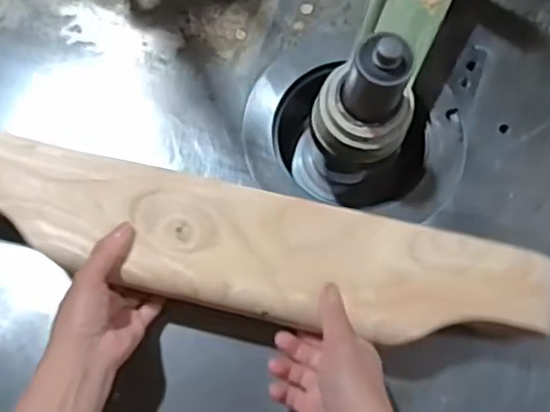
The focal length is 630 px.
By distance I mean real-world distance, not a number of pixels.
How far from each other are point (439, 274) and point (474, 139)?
0.18 metres

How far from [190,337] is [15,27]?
1.207 ft

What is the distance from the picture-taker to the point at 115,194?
20.14 inches

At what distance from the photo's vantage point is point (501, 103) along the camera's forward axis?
25.27 inches

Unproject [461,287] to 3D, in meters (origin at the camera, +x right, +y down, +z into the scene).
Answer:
(0.146, 0.064, 0.500)

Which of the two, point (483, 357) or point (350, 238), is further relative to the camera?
point (483, 357)

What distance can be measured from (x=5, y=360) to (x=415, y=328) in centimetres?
35.8

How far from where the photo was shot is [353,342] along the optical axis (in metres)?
0.46

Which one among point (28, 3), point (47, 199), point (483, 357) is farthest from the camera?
point (28, 3)

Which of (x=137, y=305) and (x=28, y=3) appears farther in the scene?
(x=28, y=3)

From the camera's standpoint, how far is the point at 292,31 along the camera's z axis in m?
0.65

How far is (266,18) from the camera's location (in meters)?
0.66

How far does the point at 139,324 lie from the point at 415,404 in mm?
251

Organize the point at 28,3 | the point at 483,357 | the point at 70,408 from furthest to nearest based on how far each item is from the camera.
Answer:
1. the point at 28,3
2. the point at 483,357
3. the point at 70,408

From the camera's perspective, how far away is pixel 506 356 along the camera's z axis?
22.47 inches

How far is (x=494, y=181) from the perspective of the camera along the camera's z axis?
616mm

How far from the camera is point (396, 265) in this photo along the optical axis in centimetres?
50.8

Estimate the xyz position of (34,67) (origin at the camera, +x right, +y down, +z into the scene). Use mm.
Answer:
(-243, -141, 629)

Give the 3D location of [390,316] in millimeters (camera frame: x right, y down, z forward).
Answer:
(90, 87, 497)

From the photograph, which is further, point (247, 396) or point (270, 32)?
point (270, 32)

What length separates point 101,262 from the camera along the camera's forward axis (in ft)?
1.59

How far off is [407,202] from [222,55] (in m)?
0.24

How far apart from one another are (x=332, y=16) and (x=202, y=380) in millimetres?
387
